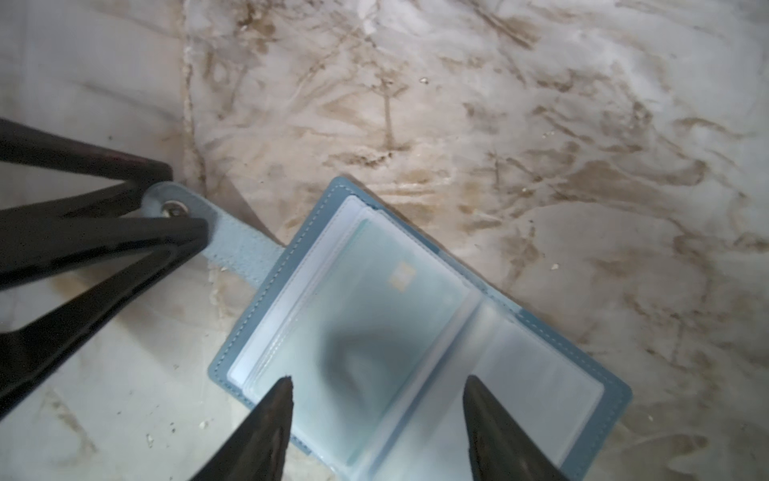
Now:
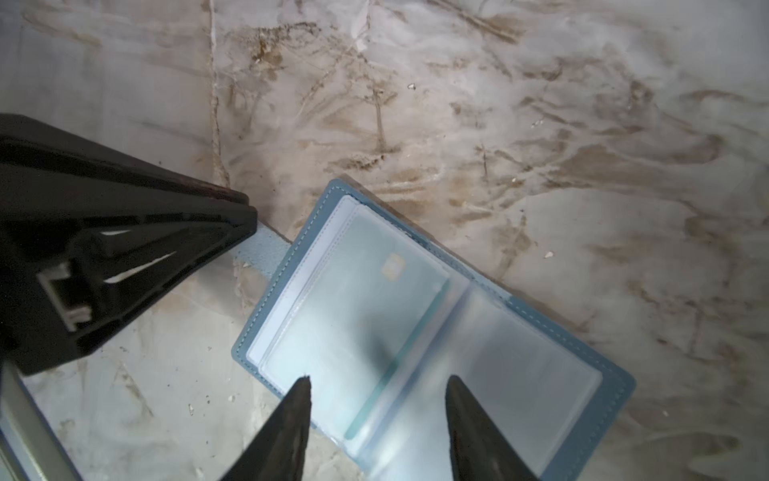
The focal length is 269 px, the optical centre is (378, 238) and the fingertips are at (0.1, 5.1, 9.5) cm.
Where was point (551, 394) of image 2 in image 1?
[555, 406]
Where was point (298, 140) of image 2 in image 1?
[292, 127]
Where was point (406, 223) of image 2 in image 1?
[415, 229]
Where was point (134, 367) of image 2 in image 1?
[70, 392]
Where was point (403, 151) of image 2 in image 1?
[412, 150]
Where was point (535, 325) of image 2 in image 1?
[544, 338]
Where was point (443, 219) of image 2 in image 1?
[452, 226]
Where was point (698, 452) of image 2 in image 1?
[676, 452]
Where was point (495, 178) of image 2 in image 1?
[506, 187]
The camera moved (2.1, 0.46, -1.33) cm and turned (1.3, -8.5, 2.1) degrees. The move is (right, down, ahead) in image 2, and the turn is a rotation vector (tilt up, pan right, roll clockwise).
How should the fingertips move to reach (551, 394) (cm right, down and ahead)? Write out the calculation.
Match in image 1: (555, 406)
Lens distortion: small
Corrected for the turn = (555, 406) rotated by (-1.3, 8.5, -2.1) degrees = (630, 428)
Parallax in x = 630 - 551 = 79 px
Pixels from centre = 630 - 378 = 252 px
Depth = (focal length * move right - pixels from centre * move ahead) / parallax = (269 * 2.1 - 252 * (-1.33)) / 79 = (564.9 - (-335.16)) / 79 = 900.06 / 79 = 11.4 cm
Right of the camera: about 7.3 cm
Down from the camera: about 6.2 cm
From the fingertips = (right, down, depth) - fingertips = (7.3, 6.2, 11.4) - (0.1, 5.1, 9.5) = (7.2, 1.1, 1.9) cm
Between the fingers? no
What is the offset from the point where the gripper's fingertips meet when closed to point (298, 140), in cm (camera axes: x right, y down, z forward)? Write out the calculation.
Match in image 1: (292, 127)
Lens distortion: small
Corrected for the turn = (292, 127) rotated by (-1.3, 8.5, -2.1) degrees = (331, 140)
Parallax in x = 331 - 298 = 33 px
Pixels from centre = 331 - 378 = -47 px
Depth = (focal length * move right - pixels from centre * move ahead) / parallax = (269 * 2.1 - (-47) * (-1.33)) / 33 = (564.9 - 62.51) / 33 = 502.39 / 33 = 15.2 cm
Right of the camera: about -4.6 cm
Down from the camera: about -5.2 cm
From the fingertips = (right, down, depth) - fingertips = (-4.6, -5.2, 15.2) - (0.1, 5.1, 9.5) = (-4.7, -10.3, 5.7) cm
Between the fingers? no
